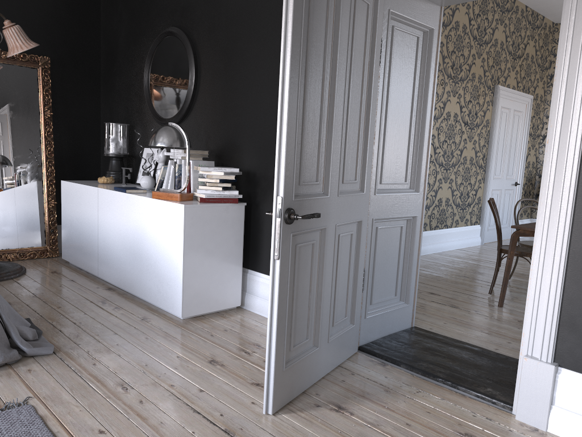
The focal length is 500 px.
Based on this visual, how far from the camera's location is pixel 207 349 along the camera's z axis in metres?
3.28

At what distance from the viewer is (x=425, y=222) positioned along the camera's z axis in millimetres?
7027

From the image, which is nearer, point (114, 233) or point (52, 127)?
point (114, 233)

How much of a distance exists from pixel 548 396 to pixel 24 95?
550 centimetres

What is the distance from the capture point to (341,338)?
3108mm

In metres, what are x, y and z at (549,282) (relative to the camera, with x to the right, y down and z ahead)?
(1.25, 0.26, 2.44)

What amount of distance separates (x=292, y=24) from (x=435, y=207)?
5.37 metres

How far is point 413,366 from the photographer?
3.13 metres

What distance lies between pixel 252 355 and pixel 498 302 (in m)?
2.73

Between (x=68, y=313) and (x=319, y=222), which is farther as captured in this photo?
(x=68, y=313)

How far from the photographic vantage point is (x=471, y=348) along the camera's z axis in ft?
11.4

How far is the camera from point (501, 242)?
204 inches

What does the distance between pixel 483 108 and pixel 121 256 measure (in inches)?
233

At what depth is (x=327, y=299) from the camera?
2.87 meters

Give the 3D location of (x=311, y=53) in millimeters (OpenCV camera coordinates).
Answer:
(100, -841, 2428)

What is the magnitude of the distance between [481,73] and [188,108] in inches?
193

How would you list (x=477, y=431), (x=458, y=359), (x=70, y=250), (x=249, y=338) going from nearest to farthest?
1. (x=477, y=431)
2. (x=458, y=359)
3. (x=249, y=338)
4. (x=70, y=250)

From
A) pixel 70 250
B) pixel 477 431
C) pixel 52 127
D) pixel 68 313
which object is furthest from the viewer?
pixel 52 127

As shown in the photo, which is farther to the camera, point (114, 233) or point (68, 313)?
point (114, 233)

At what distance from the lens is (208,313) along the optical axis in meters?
3.99

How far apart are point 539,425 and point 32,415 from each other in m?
2.45

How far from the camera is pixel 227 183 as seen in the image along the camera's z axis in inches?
152

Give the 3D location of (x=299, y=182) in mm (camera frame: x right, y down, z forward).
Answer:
(40, -226, 2471)
